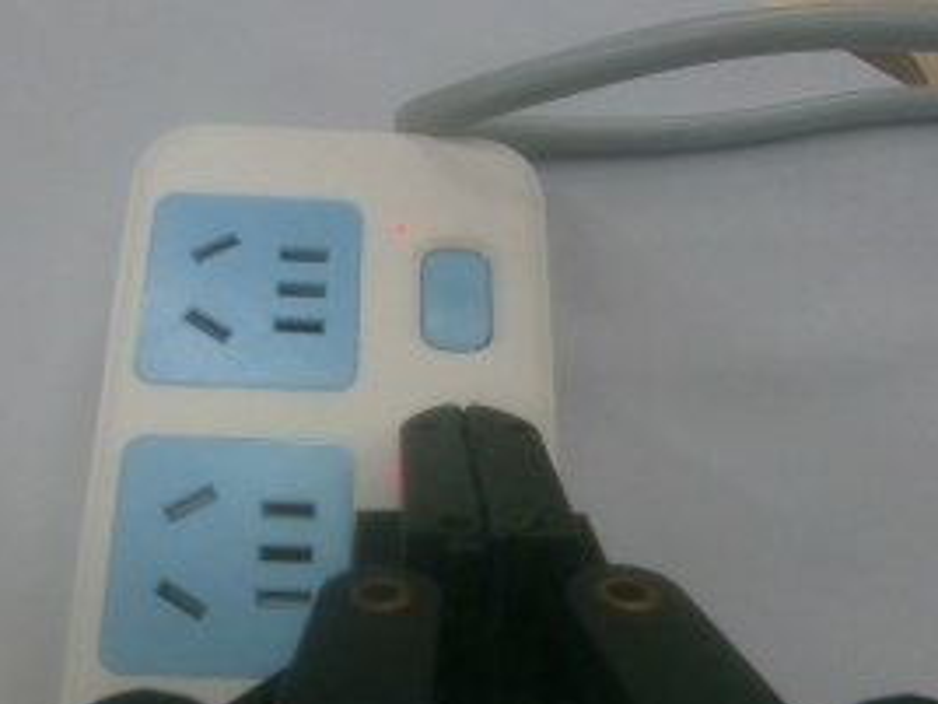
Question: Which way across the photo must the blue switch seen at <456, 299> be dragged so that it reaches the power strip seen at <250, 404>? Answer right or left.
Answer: Left.

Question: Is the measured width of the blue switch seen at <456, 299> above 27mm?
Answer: No.

